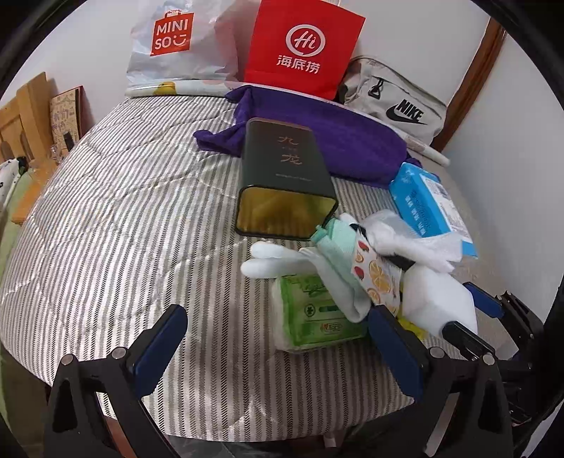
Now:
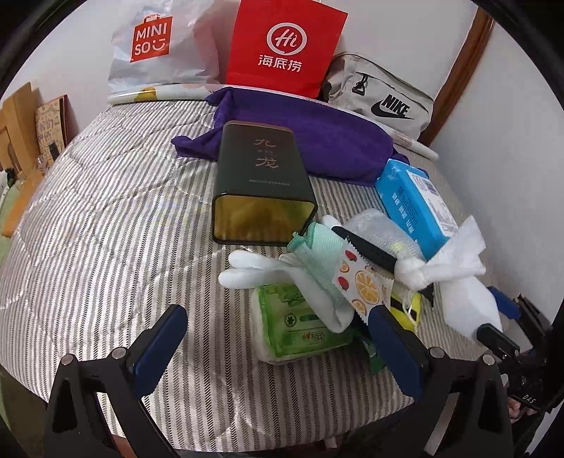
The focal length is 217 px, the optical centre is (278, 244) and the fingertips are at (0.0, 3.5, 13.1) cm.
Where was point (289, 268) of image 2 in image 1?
[311, 259]
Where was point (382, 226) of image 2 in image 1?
[396, 226]
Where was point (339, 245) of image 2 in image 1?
[355, 238]
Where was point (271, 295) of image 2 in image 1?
[293, 284]
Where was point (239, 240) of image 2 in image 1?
[260, 233]
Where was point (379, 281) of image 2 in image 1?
[388, 271]
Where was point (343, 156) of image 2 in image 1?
[357, 158]
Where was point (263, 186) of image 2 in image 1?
[288, 181]
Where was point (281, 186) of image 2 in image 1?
[305, 182]
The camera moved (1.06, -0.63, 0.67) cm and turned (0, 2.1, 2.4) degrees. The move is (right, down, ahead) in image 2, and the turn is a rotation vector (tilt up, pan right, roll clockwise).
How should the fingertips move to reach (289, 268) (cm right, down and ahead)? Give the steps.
Same point in image 1: (311, 259)
Lens distortion: small
With the camera's turn undone = (311, 259) rotated by (0, -2.1, -2.4) degrees = (304, 258)
Shift in x = 304 - 289 = 15 px
Pixels from centre = 304 - 278 = 26 px
Depth = (focal length * move right - pixels from centre * move ahead) / shift = (217 * 1.06 - 26 * 0.67) / 15 = (230.02 - 17.42) / 15 = 212.6 / 15 = 14.2 cm
Right of the camera = (x - centre x) * depth / focal length = (289 - 278) * 14.2 / 217 = 0.7 cm
Down from the camera = (y - centre y) * depth / focal length = (268 - 244) * 14.2 / 217 = 1.6 cm
From the fingertips = (right, down, depth) - fingertips = (0.7, 1.6, 14.2) - (0.0, 3.5, 13.1) = (0.7, -1.9, 1.1) cm
Between the fingers? no
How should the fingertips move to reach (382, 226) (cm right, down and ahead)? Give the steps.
Same point in image 1: (396, 226)
Lens distortion: too large to triangulate
Depth by eye: about 22.2 cm
Right of the camera: about 11.7 cm
Down from the camera: about -2.1 cm
From the fingertips = (right, down, depth) - fingertips = (11.7, -2.1, 22.2) - (0.0, 3.5, 13.1) = (11.7, -5.6, 9.1) cm
Between the fingers? no
